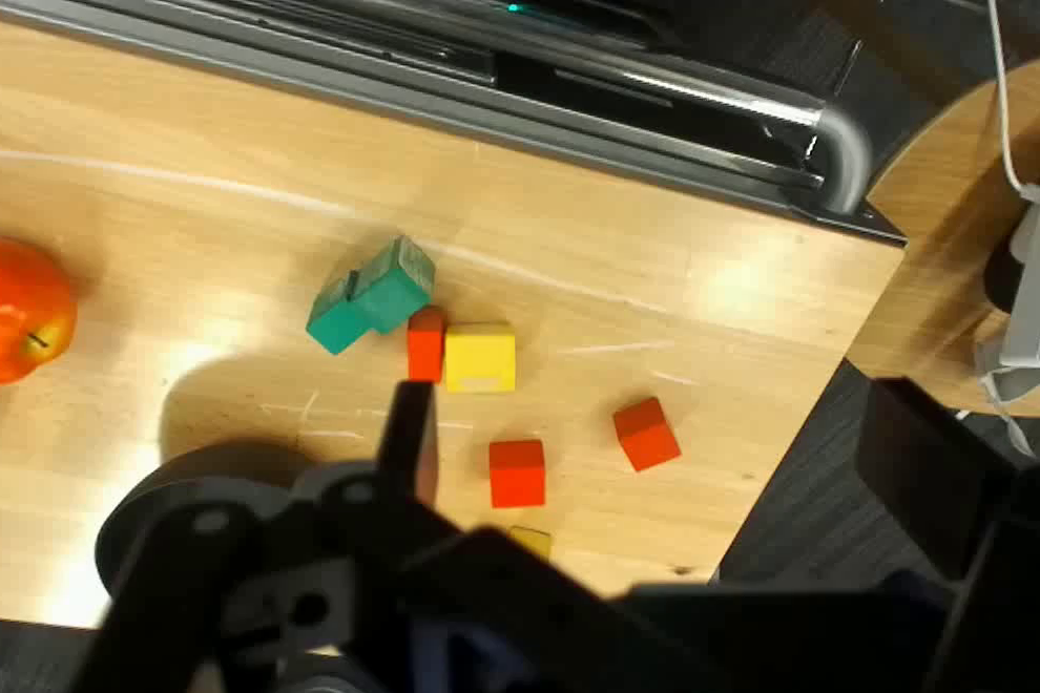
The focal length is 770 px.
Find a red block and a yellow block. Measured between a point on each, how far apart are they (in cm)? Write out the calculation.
Red block: pixel (516, 455), depth ≈ 51.5 cm
Yellow block: pixel (478, 342), depth ≈ 44.3 cm
Difference in the image plane ≈ 7.4 cm
Depth difference = 51.5 - 44.3 = 7.2 cm
Straight-line distance = √(difference in the image plane² + depth difference²) = √(7.4² + 7.2²) = 10.3 cm
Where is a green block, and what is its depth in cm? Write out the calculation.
Pixel: (394, 287)
Edge pixels: (365, 314), (426, 256)
Apparent span = √((426 - 365)² + (314 - 256)²) = 84 px
Physical span ≈ 4.8 cm
Depth = focal length × physical span / apparent span = 770 × 4.8 / 84 = 44.0 cm
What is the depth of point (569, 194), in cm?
42.7
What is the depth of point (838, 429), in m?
1.802
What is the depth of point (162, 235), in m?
0.428
